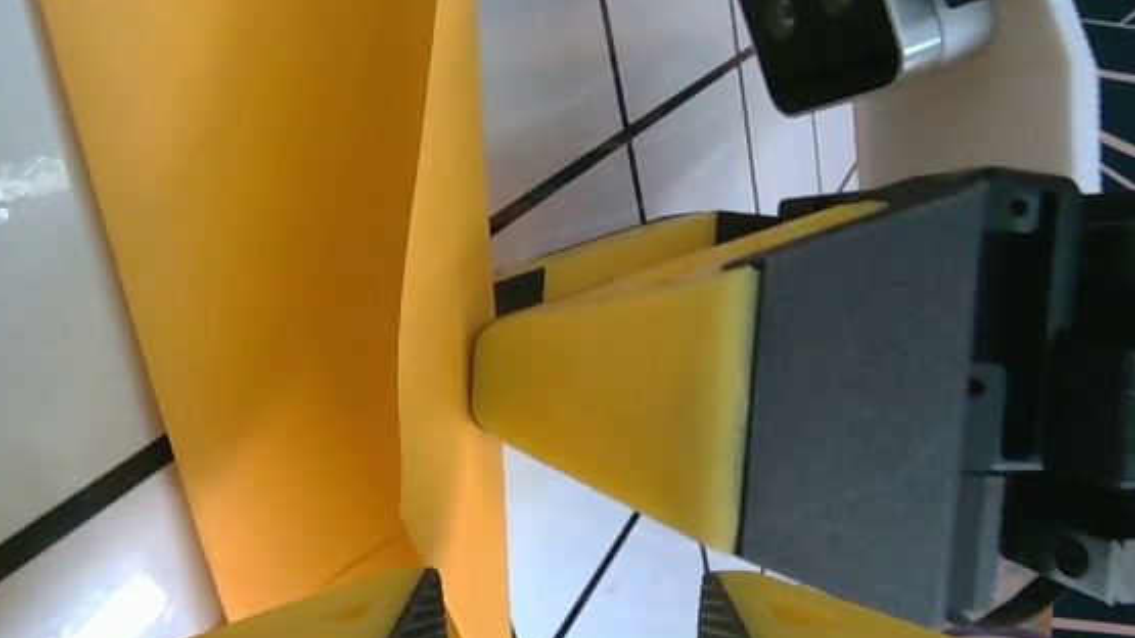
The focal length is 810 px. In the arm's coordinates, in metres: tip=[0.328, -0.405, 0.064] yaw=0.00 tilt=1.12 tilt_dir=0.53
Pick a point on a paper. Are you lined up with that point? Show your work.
Paper: at (270, 82)
Where the gripper would land if lowered vertically: (261, 543)
Offset right in the image ≈ 0.000 m
Offset up in the image ≈ 0.068 m
Image right, in the arm's axes = (cos(yaw), sin(yaw)) = (cos(0.00), sin(0.00)) = (1.000, 0.000)
Image up, in the arm's axes = (-sin(yaw), cos(yaw)) = (0.000, 1.000)
Move = offset right * image right + offset up * image up = 0.000 * (1.000, 0.000) + 0.068 * (0.000, 1.000) = (0.000, 0.068) m
Goal = tip + move = (0.328, -0.405) + (0.000, 0.068) = (0.328, -0.337) m
Distance to move = sqrt(0.000^2 + 0.068^2) = 0.068 m
Lined up (within 0.02 m)? 0.068 >= 0.02, so no
